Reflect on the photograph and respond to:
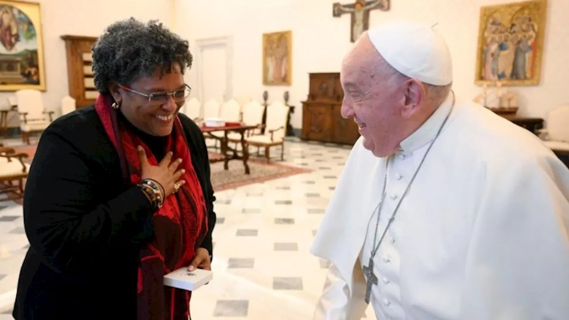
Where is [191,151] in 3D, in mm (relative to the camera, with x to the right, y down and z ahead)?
(-351, -33, 1628)

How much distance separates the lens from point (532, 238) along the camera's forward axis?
41.8 inches

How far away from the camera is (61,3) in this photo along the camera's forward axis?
11758 mm

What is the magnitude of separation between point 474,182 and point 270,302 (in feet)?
6.71

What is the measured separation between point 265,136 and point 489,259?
7134mm

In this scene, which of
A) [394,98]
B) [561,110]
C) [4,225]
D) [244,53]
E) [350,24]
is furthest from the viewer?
[244,53]

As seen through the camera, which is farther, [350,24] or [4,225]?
[350,24]

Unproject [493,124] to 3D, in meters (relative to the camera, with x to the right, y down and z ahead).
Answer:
(0.59, -0.10, 1.22)

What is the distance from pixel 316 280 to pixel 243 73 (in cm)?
972

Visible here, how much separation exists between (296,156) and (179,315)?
7.21m

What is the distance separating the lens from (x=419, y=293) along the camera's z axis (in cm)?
122

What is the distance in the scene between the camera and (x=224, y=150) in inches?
280

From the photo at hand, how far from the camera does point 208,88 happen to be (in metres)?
13.4

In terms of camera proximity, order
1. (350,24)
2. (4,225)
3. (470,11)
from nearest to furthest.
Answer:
(4,225), (470,11), (350,24)

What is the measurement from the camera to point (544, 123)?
7371mm

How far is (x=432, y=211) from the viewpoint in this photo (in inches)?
49.1

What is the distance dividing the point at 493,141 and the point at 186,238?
1.00m

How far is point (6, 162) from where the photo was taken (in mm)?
5324

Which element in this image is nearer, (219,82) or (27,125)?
(27,125)

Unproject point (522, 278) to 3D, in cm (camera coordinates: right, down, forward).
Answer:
(59, 29, 107)

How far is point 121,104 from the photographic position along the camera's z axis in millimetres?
1337

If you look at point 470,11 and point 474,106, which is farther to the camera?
point 470,11

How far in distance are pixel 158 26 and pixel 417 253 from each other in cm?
104
